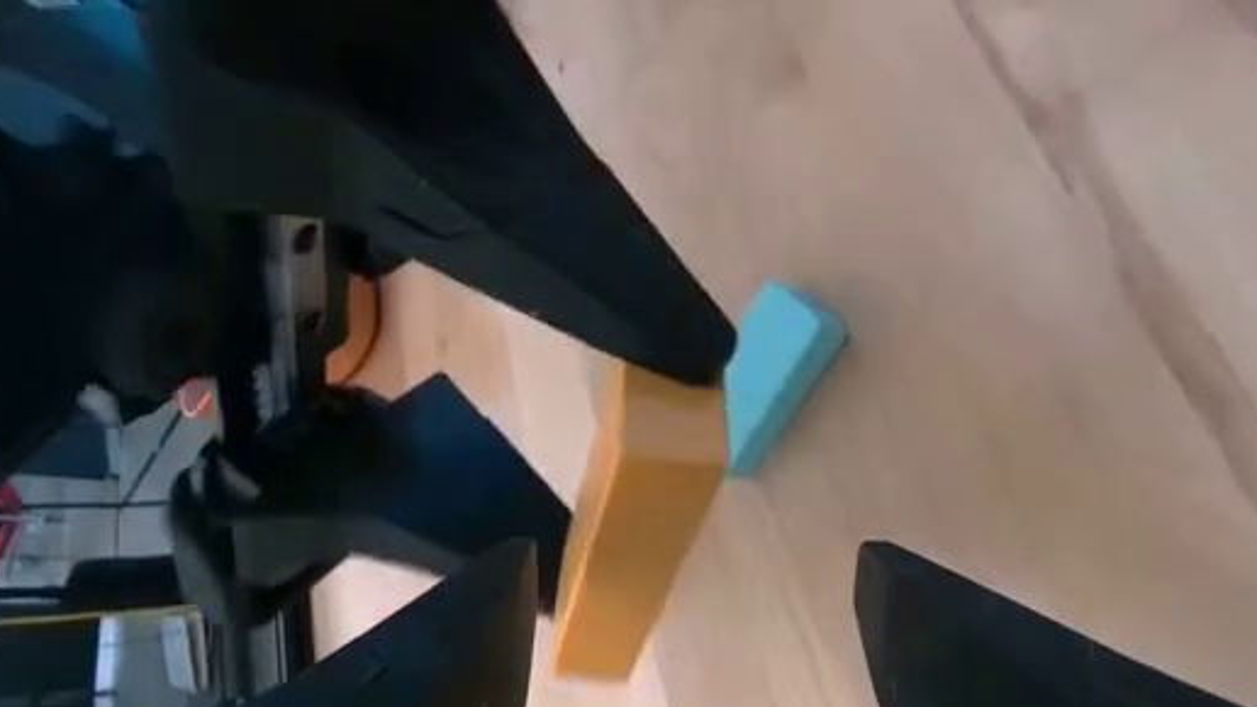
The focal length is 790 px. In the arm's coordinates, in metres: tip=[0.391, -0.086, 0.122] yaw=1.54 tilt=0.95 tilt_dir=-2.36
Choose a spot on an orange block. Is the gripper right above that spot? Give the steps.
Orange block: at (661, 442)
Spot straight below the gripper: (1039, 607)
Error right in the picture ≈ 0.006 m, ignoring height (the point only appears left of the landing spot because of the viewpoint)
Error up in the picture ≈ 0.017 m
Picture right, in the arm's axes = (cos(yaw), sin(yaw)) = (cos(1.54), sin(1.54)) = (0.031, 1.000)
Picture up, in the arm's axes = (-sin(yaw), cos(yaw)) = (-1.000, 0.031)
Move = error right · picture right + error up · picture up = 0.006 · (0.031, 1.000) + 0.017 · (-1.000, 0.031) = (-0.017, 0.007) m
New position = tip + move = (0.391, -0.086) + (-0.017, 0.007) = (0.374, -0.079) m
Distance to move = √((-0.017)² + 0.007²) = 0.018 m
Lined up (within 0.02 m)? 0.018 < 0.02, so yes
